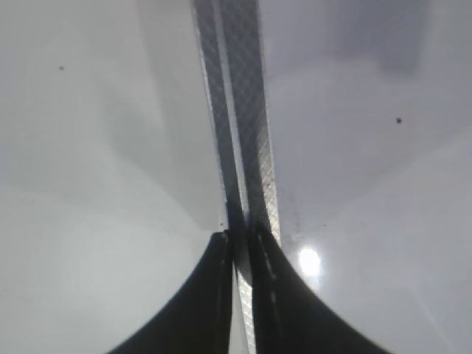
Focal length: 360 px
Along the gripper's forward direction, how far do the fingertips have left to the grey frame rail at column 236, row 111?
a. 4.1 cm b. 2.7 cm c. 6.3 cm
b
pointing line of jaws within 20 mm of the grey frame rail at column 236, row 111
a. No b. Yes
a
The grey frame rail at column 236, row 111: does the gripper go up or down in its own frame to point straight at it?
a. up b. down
a
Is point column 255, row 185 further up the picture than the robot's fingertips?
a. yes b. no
a
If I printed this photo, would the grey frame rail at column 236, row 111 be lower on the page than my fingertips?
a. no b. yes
a
